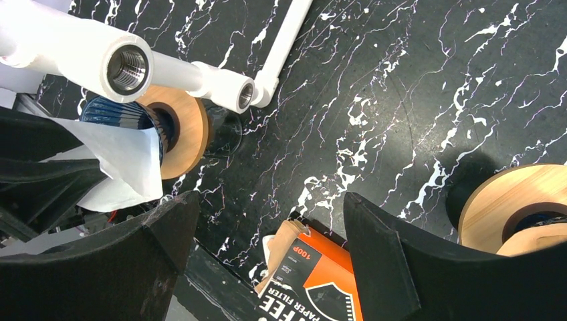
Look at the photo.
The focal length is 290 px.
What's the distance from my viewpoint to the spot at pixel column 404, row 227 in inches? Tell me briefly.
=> About 3.7 in from the camera.
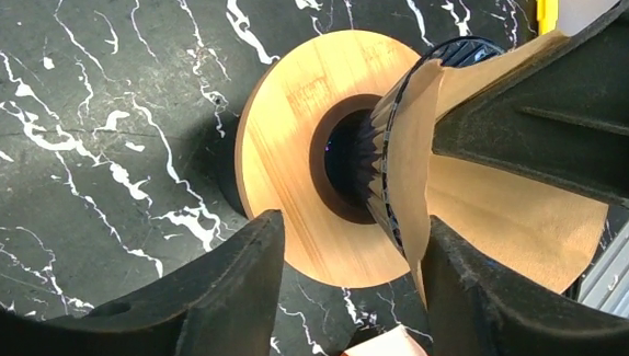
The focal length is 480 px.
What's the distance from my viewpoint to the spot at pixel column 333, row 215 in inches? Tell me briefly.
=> About 8.4 in from the camera.
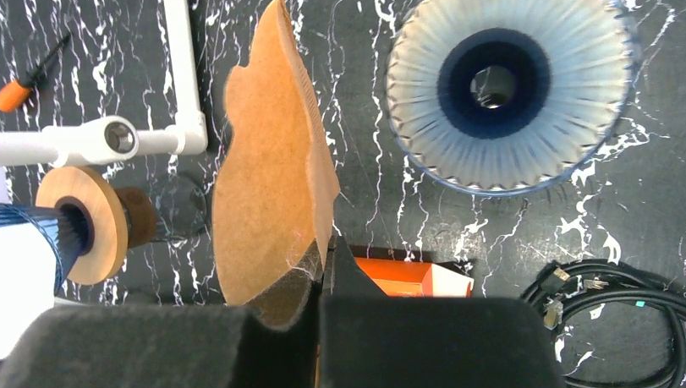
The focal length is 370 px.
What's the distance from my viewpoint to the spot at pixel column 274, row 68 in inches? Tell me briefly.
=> About 4.7 in from the camera.
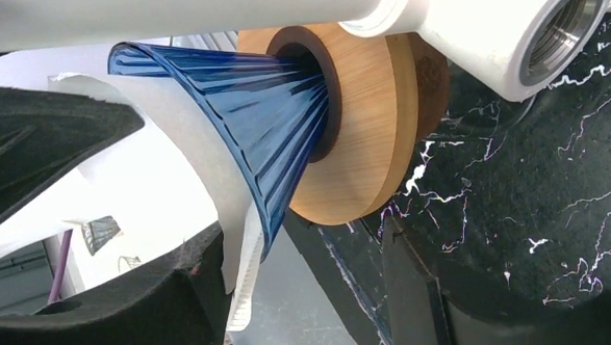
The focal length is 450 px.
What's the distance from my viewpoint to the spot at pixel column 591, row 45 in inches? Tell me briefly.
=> About 8.8 in from the camera.
